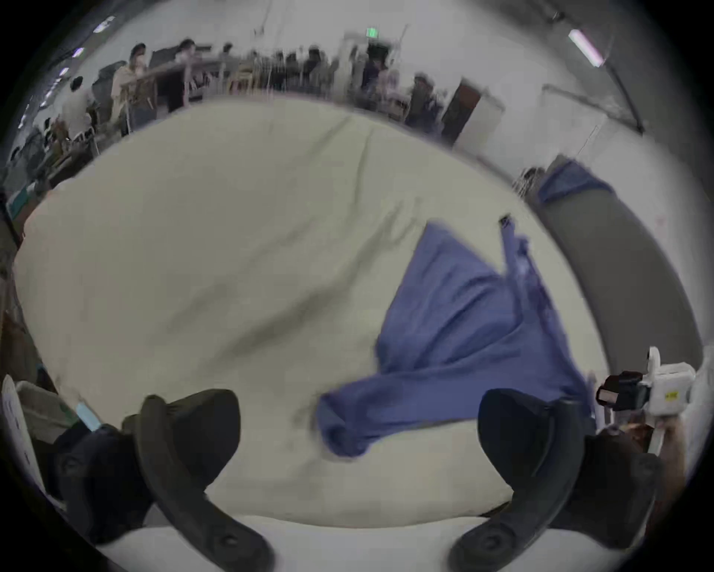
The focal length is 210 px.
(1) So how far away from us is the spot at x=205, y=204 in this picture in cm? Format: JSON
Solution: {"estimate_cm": 23.5}
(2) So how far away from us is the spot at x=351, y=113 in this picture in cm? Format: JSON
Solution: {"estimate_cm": 83.4}
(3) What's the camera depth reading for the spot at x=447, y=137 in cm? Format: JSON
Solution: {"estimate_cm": 537.2}
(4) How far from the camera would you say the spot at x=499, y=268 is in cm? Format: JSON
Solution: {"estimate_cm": 39.8}
